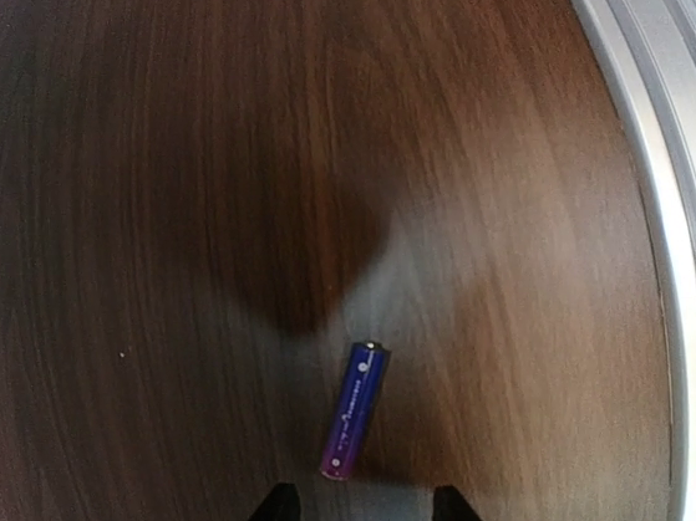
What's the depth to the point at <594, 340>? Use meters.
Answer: ~0.112 meters
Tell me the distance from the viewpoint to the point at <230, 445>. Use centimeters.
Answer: ~13.1 centimeters
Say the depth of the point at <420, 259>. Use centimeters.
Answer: ~12.6 centimeters
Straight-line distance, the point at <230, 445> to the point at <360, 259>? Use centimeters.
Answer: ~7.8 centimeters
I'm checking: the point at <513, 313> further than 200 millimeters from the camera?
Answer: no
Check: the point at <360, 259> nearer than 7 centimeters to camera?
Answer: no
